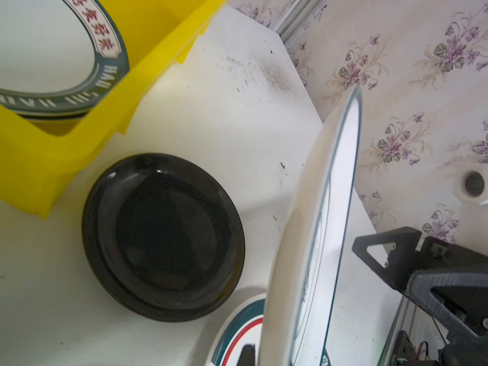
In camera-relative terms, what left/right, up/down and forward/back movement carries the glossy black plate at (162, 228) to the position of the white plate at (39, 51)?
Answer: 86 millimeters to the left, 135 millimeters up, 33 millimeters back
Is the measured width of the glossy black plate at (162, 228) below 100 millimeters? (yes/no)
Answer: no
